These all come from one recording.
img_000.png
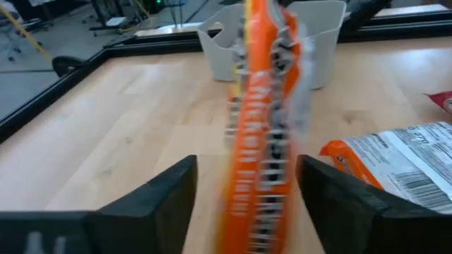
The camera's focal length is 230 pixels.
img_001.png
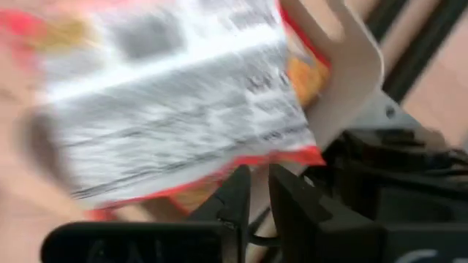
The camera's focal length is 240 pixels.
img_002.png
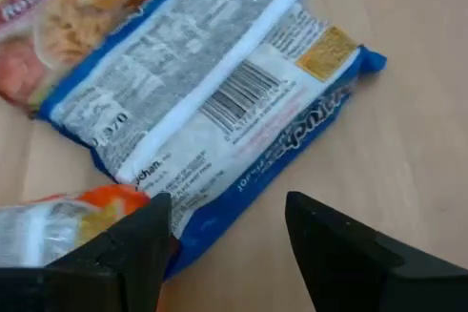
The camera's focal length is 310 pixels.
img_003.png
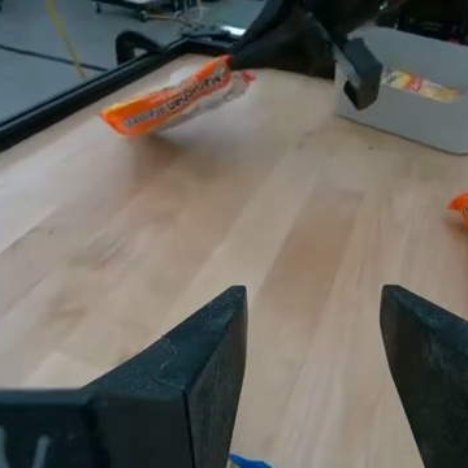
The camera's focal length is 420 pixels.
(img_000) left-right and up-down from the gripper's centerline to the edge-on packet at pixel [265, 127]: right: 0.4cm, up: 2.7cm
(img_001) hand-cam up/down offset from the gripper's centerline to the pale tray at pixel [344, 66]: up: 4.0cm
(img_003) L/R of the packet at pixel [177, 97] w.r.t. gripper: left
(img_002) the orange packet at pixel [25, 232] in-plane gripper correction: left: 7.8cm, down: 1.6cm
